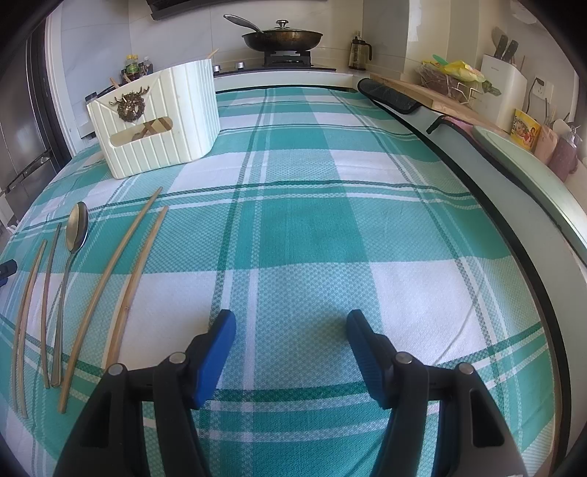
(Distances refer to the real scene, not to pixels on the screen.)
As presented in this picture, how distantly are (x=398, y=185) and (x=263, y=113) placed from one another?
299 mm

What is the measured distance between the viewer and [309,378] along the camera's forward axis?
10.2cm

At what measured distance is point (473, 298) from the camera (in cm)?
12.2

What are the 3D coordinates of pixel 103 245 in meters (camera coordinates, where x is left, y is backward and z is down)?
(0.176, -0.160, -0.008)

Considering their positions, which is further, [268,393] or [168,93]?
[168,93]

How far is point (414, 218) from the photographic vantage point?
17.5 centimetres

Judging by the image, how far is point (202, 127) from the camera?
225 mm

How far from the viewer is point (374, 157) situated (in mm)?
244

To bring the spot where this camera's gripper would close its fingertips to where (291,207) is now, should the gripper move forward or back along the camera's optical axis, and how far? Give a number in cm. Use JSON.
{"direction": "forward", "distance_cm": 5.4}

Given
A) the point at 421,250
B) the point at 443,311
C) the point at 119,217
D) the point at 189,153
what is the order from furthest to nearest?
the point at 189,153 → the point at 119,217 → the point at 421,250 → the point at 443,311

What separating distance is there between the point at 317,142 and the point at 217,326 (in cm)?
25.5

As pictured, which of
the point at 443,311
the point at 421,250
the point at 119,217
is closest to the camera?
the point at 443,311

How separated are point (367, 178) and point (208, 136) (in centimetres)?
19.9

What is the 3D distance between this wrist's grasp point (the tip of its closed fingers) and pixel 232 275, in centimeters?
4.6

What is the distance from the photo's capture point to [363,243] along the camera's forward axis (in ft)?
0.513

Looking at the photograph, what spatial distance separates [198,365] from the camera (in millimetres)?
69

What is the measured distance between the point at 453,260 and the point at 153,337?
22.1cm

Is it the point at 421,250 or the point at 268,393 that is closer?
the point at 268,393

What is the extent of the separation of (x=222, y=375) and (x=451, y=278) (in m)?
0.164

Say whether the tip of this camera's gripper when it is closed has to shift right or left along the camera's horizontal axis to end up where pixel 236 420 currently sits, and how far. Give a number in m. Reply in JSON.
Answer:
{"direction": "left", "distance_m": 0.028}

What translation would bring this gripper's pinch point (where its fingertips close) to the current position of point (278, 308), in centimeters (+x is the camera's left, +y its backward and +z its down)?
(0.8, 0.1, -0.5)

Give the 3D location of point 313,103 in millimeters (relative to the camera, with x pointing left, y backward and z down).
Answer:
(-53, -412, -328)

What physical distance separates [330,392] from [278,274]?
78 millimetres

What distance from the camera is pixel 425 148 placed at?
0.278 metres

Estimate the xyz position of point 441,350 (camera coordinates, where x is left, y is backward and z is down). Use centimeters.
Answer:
(-9.1, -10.3, 5.8)

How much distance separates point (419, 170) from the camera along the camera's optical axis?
231 millimetres

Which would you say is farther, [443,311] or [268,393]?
[443,311]
